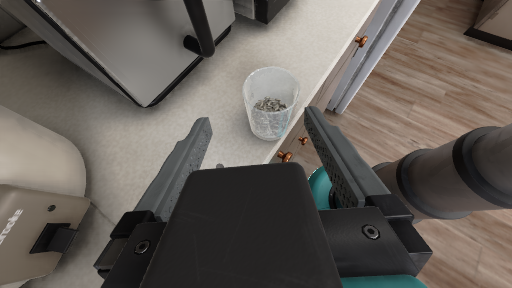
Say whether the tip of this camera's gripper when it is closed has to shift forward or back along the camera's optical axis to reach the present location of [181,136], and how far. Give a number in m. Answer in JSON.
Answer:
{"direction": "forward", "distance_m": 0.145}

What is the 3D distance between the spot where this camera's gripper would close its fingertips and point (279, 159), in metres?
0.35

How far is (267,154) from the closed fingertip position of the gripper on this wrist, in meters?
0.13

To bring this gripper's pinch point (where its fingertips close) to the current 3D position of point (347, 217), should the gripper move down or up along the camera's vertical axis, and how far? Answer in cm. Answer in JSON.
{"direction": "down", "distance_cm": 4.3}

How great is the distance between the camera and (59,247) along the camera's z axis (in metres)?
0.21

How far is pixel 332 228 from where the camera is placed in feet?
0.19

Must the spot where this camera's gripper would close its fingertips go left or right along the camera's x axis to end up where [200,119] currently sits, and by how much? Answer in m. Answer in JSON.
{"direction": "left", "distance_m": 0.047}

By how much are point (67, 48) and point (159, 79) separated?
0.361 ft

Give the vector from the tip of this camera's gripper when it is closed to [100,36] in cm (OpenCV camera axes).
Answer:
(-16.9, -9.6, 4.1)

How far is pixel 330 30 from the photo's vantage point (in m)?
0.39

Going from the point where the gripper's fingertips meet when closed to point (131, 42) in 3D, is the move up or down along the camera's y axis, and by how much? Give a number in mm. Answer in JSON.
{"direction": "up", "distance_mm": 105}

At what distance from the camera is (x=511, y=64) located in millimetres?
1431

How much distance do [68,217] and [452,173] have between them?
52.4 cm

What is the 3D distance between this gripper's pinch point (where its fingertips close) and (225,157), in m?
0.14

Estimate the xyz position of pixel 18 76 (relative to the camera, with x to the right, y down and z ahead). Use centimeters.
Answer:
(-46.8, -13.3, 37.9)

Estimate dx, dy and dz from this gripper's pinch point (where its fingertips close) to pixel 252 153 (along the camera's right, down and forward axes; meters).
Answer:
(-0.006, 0.035, 0.128)

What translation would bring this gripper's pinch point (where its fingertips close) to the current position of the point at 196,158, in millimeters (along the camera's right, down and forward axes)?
(-40, 30, -39)

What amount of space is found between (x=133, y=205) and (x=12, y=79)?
1.262 ft

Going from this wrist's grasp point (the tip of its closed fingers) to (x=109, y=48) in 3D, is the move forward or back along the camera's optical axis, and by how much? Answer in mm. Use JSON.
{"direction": "forward", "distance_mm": 54}

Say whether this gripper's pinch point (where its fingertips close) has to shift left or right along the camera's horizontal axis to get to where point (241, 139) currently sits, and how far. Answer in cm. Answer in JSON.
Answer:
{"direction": "left", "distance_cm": 2.4}
